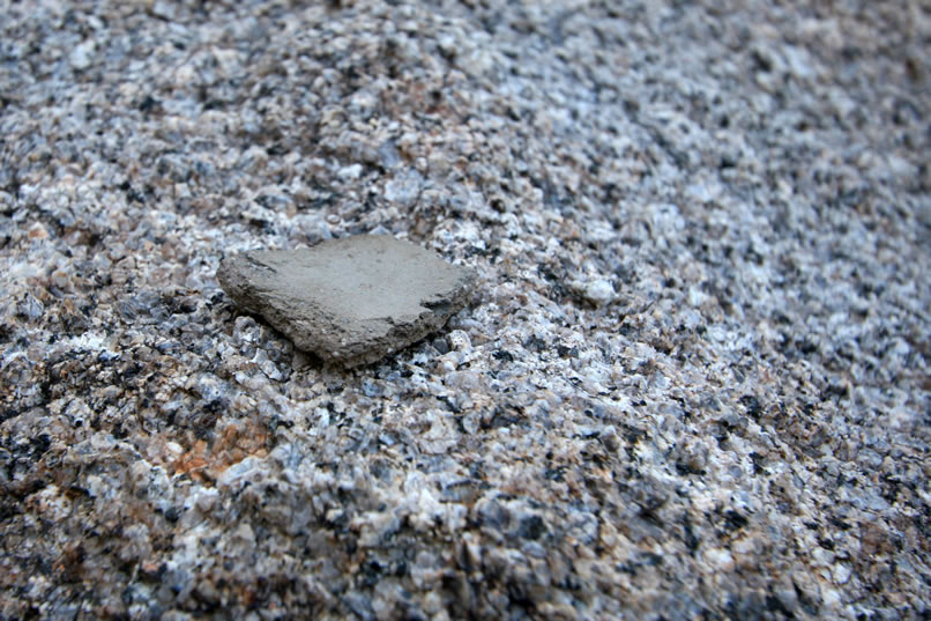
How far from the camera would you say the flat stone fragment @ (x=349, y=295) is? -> 26.2 centimeters.
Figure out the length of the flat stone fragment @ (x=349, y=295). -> 5.3 centimeters.
